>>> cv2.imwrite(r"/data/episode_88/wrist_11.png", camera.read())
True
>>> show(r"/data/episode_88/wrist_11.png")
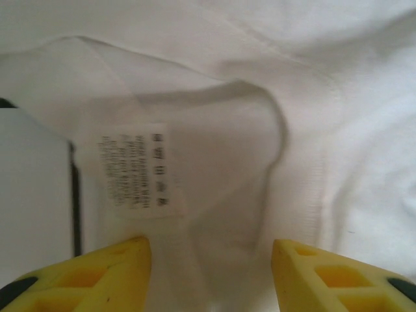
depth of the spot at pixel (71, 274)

Approximately 6.9 cm.

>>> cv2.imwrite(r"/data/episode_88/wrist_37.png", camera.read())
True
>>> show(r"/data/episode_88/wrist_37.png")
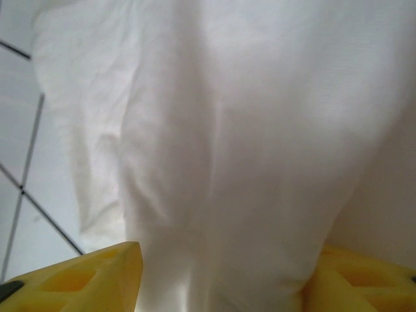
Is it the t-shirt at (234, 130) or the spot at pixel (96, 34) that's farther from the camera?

The spot at pixel (96, 34).

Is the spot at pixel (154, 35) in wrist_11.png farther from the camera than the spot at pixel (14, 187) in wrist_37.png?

No.

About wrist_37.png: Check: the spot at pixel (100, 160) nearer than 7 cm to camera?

No.

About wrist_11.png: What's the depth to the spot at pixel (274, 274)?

Approximately 9.1 cm.

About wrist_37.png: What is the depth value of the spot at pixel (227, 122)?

Approximately 10.8 cm.

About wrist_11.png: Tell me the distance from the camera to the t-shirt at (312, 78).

Approximately 10.2 cm.

